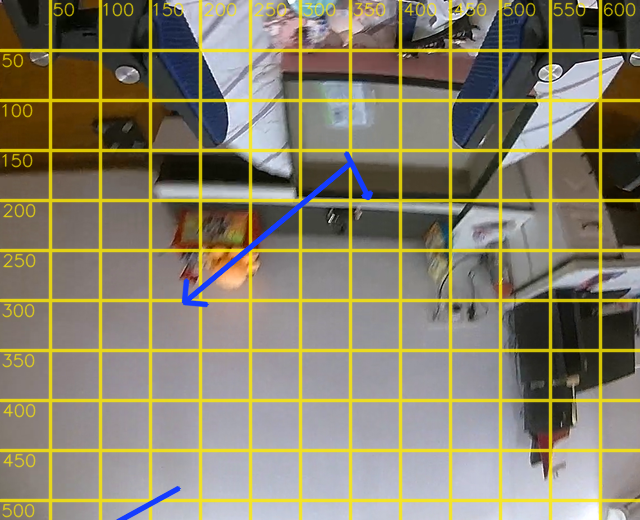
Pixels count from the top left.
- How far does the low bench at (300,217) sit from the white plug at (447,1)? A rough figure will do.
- Approx. 45 inches
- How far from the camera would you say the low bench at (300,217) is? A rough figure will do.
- Approx. 53 inches
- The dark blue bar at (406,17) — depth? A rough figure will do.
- Approx. 10 inches
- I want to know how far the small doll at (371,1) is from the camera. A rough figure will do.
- Approx. 9 inches
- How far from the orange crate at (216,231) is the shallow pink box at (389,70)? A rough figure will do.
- Approx. 43 inches
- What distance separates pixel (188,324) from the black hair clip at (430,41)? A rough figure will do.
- Approx. 54 inches
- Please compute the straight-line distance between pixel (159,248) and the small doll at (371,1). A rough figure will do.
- Approx. 58 inches
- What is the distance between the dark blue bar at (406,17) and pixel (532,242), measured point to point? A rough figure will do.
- Approx. 48 inches
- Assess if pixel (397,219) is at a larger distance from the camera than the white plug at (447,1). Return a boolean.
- True
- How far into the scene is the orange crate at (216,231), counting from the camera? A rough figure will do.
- Approx. 50 inches
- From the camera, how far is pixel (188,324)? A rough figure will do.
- Approx. 54 inches
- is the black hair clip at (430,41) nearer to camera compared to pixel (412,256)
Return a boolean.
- True
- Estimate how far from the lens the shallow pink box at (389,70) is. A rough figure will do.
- Approx. 12 inches
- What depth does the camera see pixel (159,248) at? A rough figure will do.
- Approx. 58 inches
